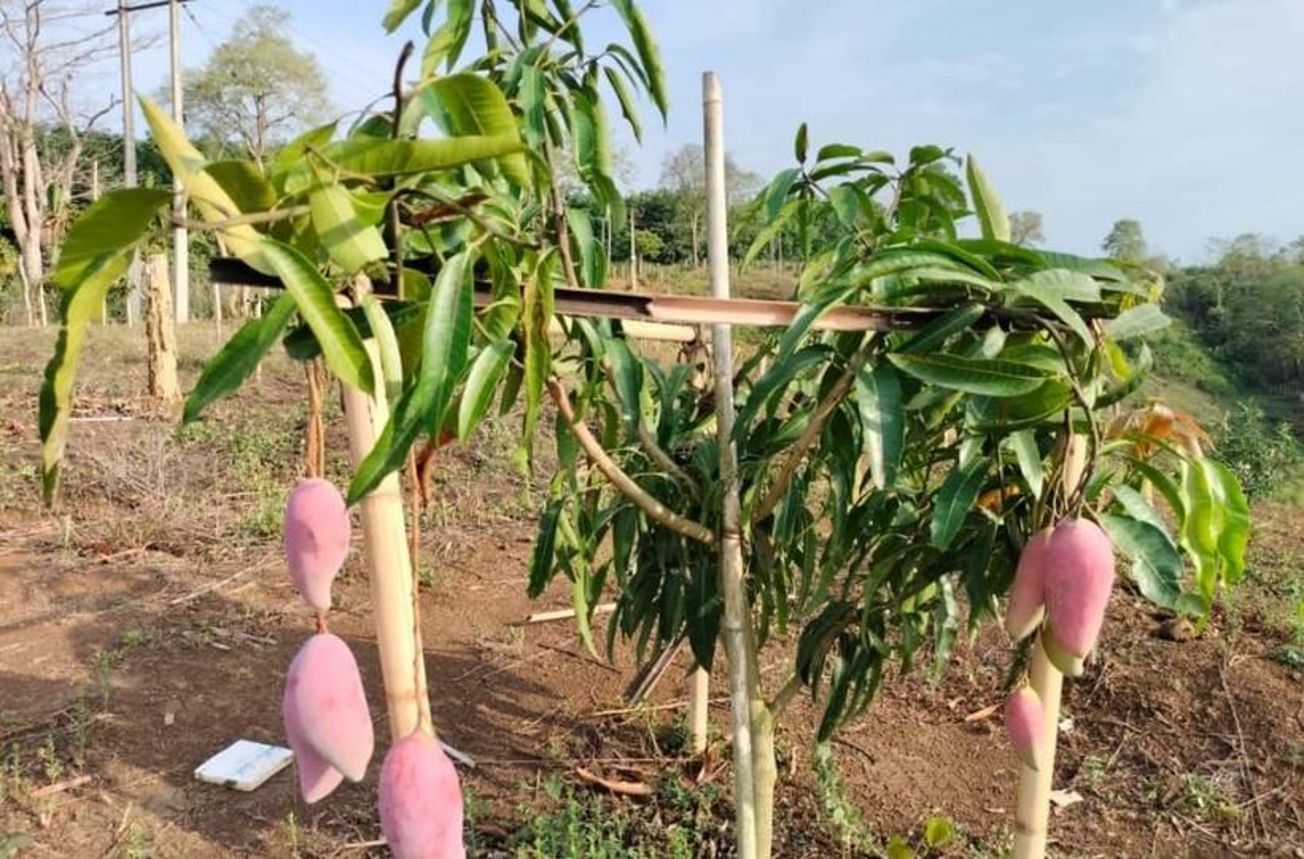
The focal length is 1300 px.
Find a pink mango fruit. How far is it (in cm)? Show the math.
Pixel: (328, 707)
Opposite edges: (312, 637), (347, 778)
Size in pixels = sqrt((347 - 312)**2 + (778 - 637)**2) = 145 px
Real size ~ 12.4 cm
Distance from the camera = focal length * real size / size in pixels = 1300 * 12.4 / 145 = 111.2 cm
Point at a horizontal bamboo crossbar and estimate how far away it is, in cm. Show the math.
Pixel: (660, 309)
Opposite edges: (215, 277), (946, 309)
Size in pixels = sqrt((946 - 215)**2 + (309 - 277)**2) = 732 px
Real size ~ 83.2 cm
Distance from the camera = focal length * real size / size in pixels = 1300 * 83.2 / 732 = 147.8 cm
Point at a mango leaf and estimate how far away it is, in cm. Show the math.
Pixel: (83, 303)
Opposite edges: (45, 500), (124, 188)
Size in pixels = sqrt((124 - 45)**2 + (500 - 188)**2) = 322 px
Real size ~ 24.7 cm
Distance from the camera = focal length * real size / size in pixels = 1300 * 24.7 / 322 = 99.7 cm
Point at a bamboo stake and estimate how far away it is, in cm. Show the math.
Pixel: (388, 567)
Opposite edges: (369, 341), (411, 732)
Size in pixels = sqrt((411 - 369)**2 + (732 - 341)**2) = 393 px
Real size ~ 40.0 cm
Distance from the camera = focal length * real size / size in pixels = 1300 * 40.0 / 393 = 132.3 cm
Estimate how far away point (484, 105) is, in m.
1.133
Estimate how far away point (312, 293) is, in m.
1.073
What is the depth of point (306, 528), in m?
1.124
